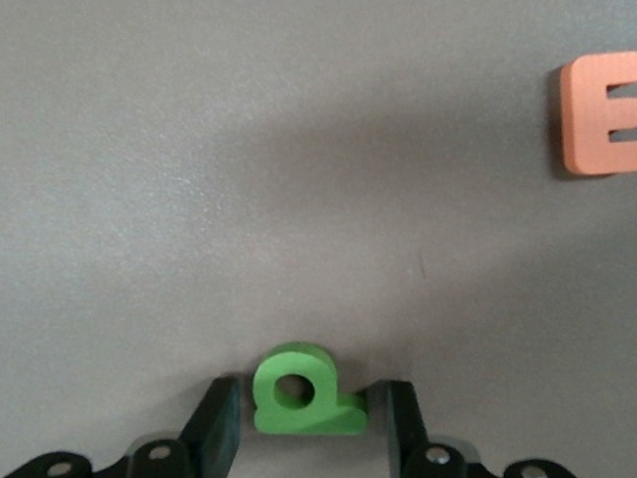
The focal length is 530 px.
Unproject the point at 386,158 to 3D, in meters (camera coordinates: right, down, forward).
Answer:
(0.019, -0.023, 0.149)

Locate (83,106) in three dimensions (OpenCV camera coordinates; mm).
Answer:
(-67, -38, 153)

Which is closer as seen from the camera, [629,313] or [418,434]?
[418,434]

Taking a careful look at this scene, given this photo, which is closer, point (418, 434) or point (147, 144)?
point (418, 434)

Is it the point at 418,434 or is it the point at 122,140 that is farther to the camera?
the point at 122,140

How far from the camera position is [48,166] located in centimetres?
15.6

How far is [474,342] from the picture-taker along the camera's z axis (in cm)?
15.5

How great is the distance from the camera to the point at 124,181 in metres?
0.155

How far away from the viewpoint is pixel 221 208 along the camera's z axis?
15.4 cm

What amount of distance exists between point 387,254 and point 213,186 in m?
0.054

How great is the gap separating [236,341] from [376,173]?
6.4 centimetres

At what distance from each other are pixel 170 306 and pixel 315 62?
0.082 metres

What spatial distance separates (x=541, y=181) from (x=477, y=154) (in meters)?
0.020

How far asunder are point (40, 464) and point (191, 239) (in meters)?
0.067

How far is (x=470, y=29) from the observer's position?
0.143 m

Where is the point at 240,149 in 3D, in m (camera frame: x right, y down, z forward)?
(-0.022, -0.026, 0.151)

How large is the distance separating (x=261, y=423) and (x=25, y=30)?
5.08 inches

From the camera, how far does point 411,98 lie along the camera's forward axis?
146 mm

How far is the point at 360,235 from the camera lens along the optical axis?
0.153 meters

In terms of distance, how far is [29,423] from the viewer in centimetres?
16.7

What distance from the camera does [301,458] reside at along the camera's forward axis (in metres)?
0.164
